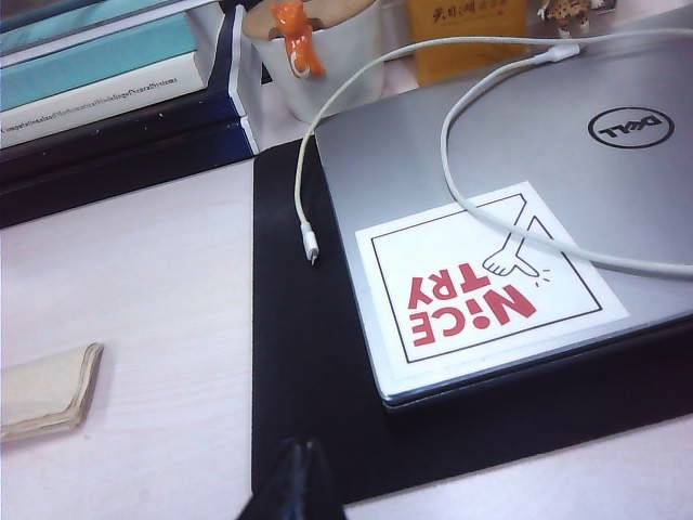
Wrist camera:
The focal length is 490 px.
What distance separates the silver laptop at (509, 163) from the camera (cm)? roughly 26.5 cm
